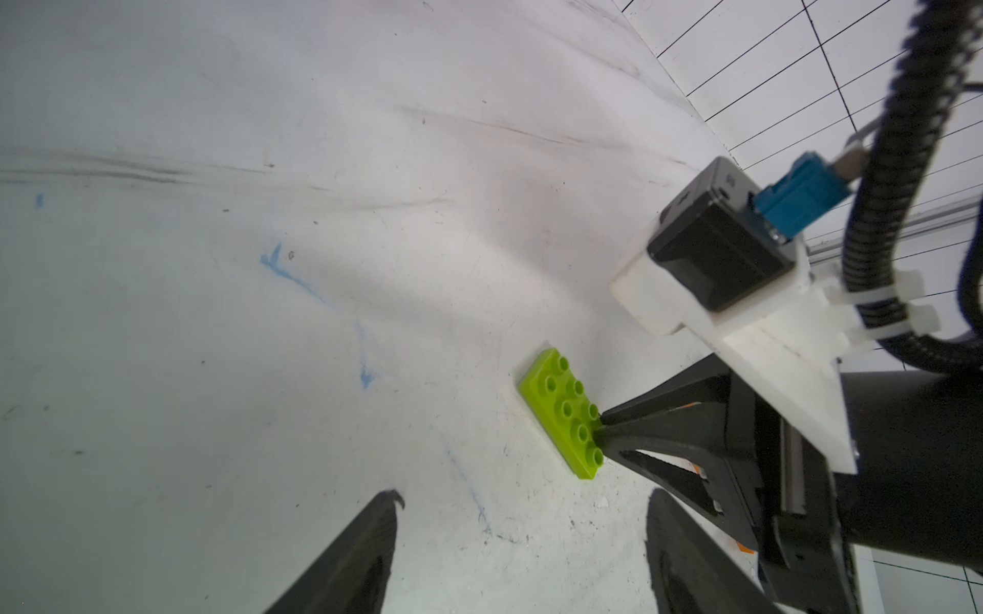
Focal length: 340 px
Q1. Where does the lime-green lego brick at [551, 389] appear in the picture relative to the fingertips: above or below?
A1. In the picture, the lime-green lego brick at [551, 389] is above the fingertips.

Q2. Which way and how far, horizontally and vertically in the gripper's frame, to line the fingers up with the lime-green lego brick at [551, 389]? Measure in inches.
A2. Shift 1.0 inches to the right and 1.3 inches down.

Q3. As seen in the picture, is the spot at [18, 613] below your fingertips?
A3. Yes.

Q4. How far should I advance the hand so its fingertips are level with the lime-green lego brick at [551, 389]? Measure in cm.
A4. 8.5 centimeters or so.

